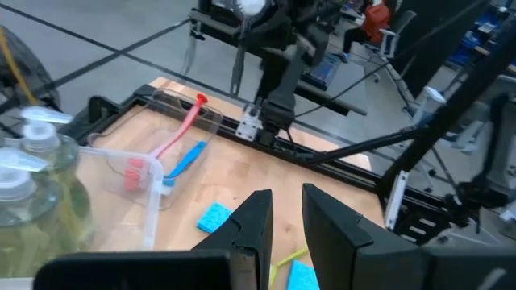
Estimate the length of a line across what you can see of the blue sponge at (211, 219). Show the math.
Physical span: about 6.3 cm
Opposite edges: (202, 229), (224, 207)
Span in pixels = sqrt((224 - 202)^2 + (229 - 207)^2) = 31 px
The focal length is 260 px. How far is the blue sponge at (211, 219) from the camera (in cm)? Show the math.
Depth = focal length * physical span / span in pixels = 260 * 6.3 / 31 = 52.8 cm
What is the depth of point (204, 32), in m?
1.026
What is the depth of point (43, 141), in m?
0.262
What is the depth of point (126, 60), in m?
2.382
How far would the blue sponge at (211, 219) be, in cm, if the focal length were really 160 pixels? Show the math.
Depth = focal length * physical span / span in pixels = 160 * 6.3 / 31 = 32.5 cm
